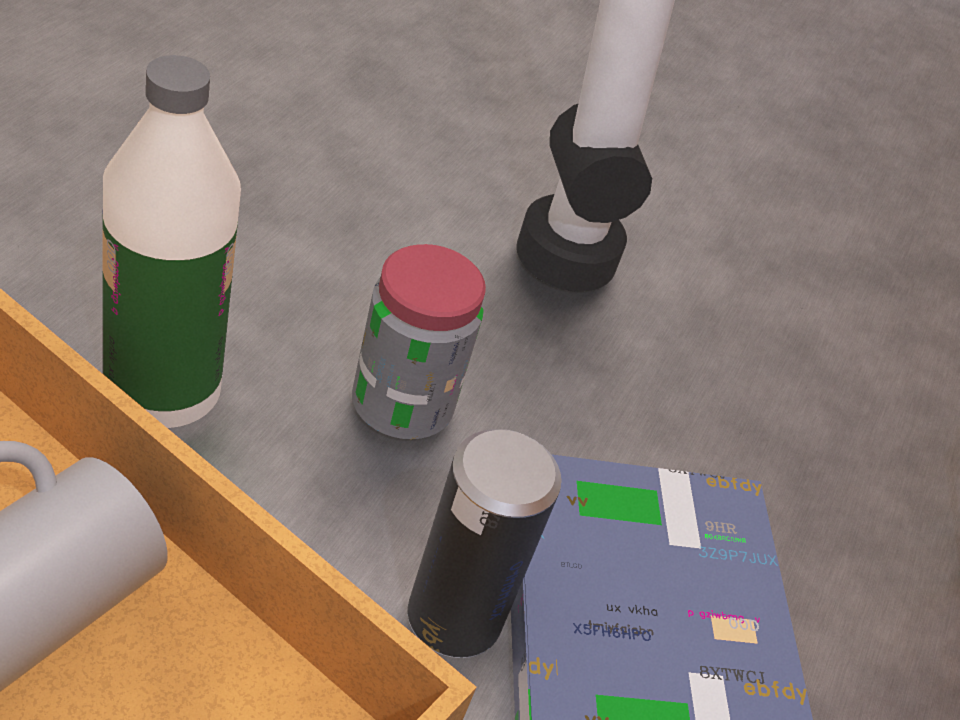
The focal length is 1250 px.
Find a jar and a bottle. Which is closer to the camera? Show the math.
Jar: pixel (418, 341), depth ≈ 70.3 cm
Bottle: pixel (169, 250), depth ≈ 63.8 cm
Depths: 63.8 < 70.3
Closer to the camera: bottle
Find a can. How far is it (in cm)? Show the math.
Position in the image: (482, 541)
Opposite edges: (432, 527), (530, 560)
Apparent size = √((530 − 432)² + (560 − 527)²) = 103 px
Physical size ≈ 5.1 cm
Depth = focal length × physical size ÷ apparent size = 1250 × 5.1 ÷ 103 = 61.9 cm
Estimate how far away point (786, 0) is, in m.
1.289
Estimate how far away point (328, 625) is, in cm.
61.6
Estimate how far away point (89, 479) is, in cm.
61.3
